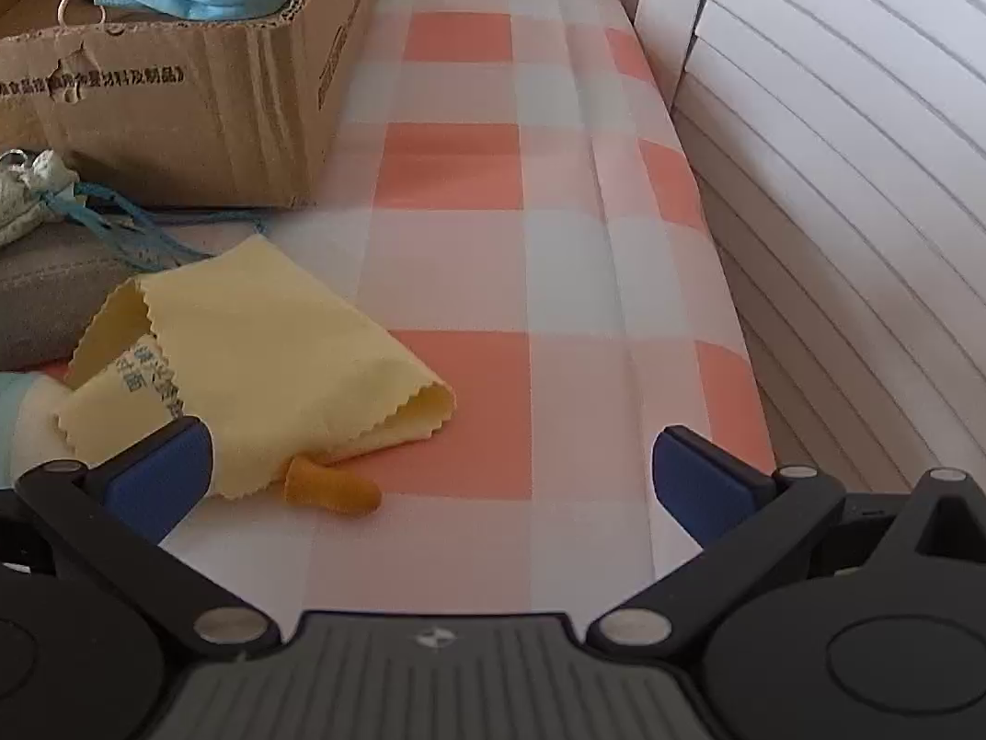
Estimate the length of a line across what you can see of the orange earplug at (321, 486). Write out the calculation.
Actual size ≈ 2.5 cm
Endpoints: (285, 477), (380, 503)
Apparent size = √((380 − 285)² + (503 − 477)²) = 98 px
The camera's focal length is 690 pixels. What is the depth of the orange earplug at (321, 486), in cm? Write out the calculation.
Distance from the camera = focal length × actual size ÷ apparent size = 690 × 2.5 ÷ 98 = 17.6 cm
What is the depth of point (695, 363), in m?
0.207
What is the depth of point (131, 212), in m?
0.233
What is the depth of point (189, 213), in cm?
25.2
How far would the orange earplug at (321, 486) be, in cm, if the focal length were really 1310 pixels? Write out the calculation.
Distance from the camera = focal length × actual size ÷ apparent size = 1310 × 2.5 ÷ 98 = 33.4 cm
